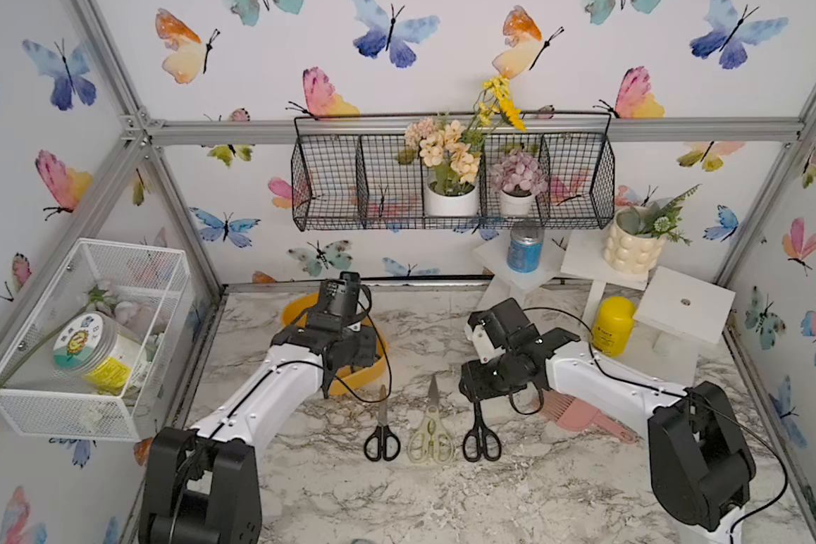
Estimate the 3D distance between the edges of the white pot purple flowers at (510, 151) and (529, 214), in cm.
11.2
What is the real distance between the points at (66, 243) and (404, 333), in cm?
61.6
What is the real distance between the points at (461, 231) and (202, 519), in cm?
85.9
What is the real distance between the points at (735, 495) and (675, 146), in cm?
71.6
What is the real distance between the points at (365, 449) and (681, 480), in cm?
58.2
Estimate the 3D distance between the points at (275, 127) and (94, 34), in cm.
28.6
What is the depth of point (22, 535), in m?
0.718
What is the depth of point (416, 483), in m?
0.935
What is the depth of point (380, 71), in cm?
89.9
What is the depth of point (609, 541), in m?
0.872
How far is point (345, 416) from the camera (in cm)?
101.8
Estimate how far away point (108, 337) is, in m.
0.650
